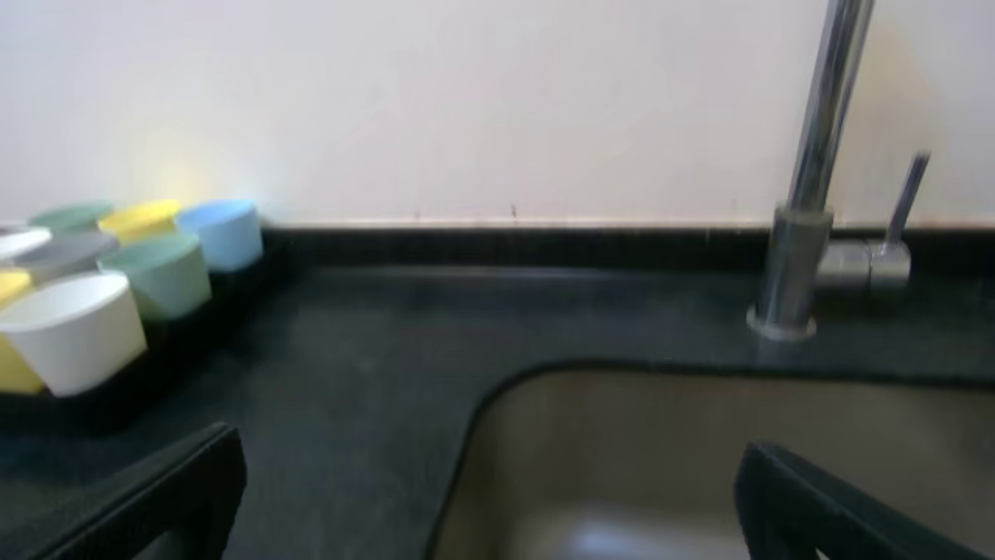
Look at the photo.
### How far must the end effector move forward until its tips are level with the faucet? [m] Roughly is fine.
around 0.25 m

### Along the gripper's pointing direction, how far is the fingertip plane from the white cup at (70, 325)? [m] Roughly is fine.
around 0.20 m

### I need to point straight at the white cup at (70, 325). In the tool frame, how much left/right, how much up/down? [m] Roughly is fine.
left 0.28 m and down 0.10 m

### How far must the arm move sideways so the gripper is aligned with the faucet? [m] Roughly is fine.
right 0.22 m

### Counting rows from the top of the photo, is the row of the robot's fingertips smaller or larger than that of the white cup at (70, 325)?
larger

